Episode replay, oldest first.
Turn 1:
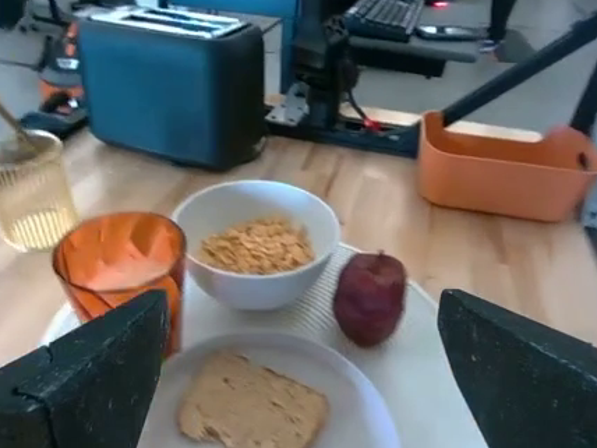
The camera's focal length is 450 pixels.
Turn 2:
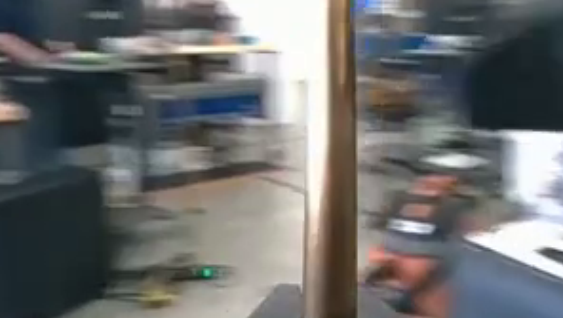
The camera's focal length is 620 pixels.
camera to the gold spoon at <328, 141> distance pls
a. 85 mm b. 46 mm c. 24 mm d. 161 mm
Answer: a.
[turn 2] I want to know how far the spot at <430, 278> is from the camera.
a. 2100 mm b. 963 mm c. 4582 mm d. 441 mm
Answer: a.
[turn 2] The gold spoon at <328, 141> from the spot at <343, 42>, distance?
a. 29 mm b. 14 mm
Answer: b.
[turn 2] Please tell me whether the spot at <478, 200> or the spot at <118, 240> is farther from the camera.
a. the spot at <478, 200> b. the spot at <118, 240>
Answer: b.
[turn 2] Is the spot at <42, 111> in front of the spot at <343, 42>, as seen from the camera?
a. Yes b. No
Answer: b.
